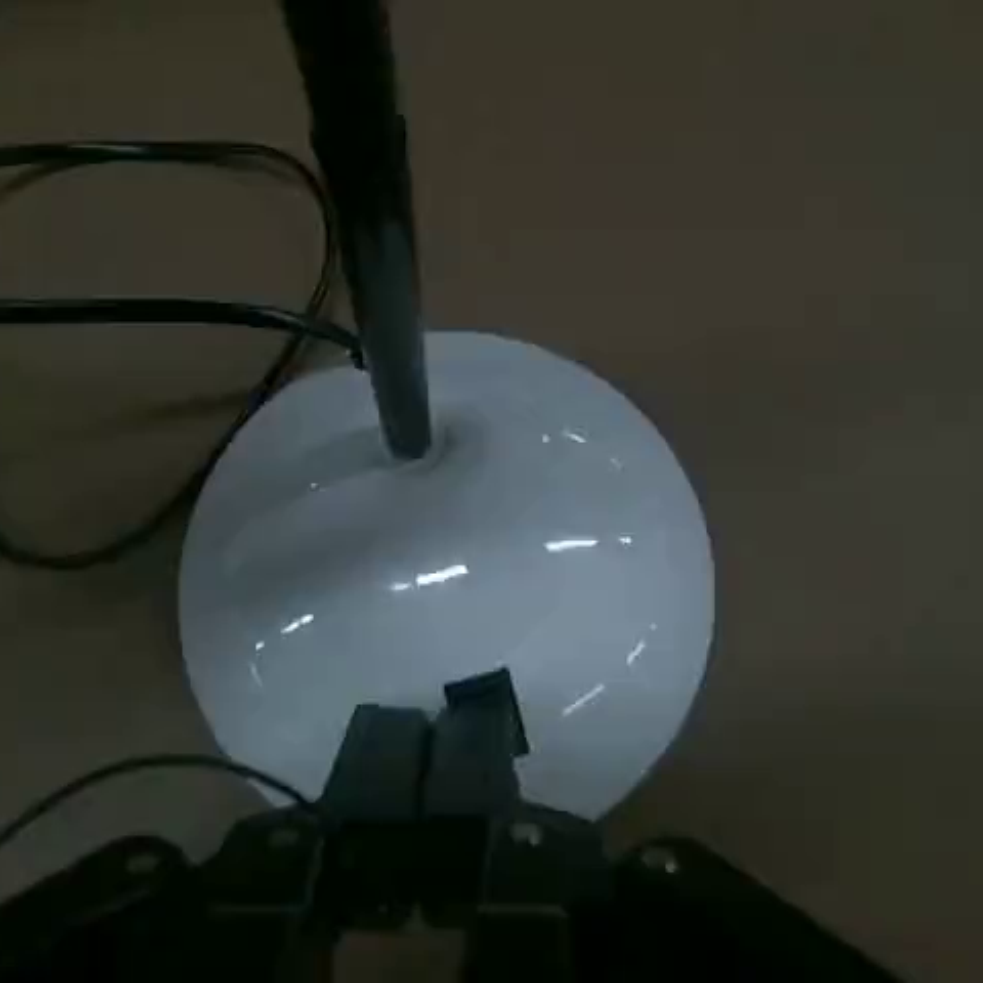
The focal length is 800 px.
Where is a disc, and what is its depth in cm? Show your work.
Pixel: (351, 578)
Endpoints: (184, 549), (711, 588)
Size in pixels = √((711 − 184)² + (588 − 549)²) = 528 px
Physical size ≈ 13.8 cm
Distance from the camera = focal length × physical size / size in pixels = 800 × 13.8 / 528 = 20.9 cm
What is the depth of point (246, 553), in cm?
20.5
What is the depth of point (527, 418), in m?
0.213
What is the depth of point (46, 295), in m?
0.237
